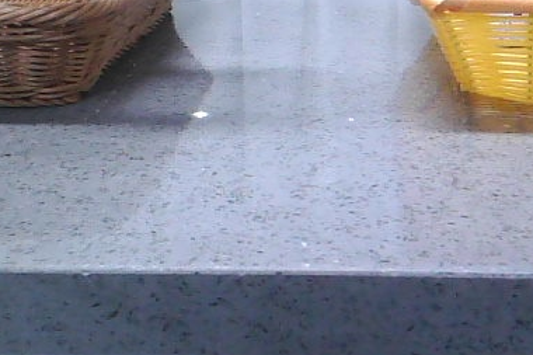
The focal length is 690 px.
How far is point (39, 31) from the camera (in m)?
0.36
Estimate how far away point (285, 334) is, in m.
0.26
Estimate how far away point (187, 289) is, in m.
0.25
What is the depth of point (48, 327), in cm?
26.3
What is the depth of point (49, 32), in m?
0.36
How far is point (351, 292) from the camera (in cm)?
25.4
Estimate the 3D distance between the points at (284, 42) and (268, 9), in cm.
4.5
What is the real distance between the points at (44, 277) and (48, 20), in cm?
15.7
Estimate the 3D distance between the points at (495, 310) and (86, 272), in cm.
15.1
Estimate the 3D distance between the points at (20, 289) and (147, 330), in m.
0.05
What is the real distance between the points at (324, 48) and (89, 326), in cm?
65.9
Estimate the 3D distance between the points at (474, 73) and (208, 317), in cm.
19.5
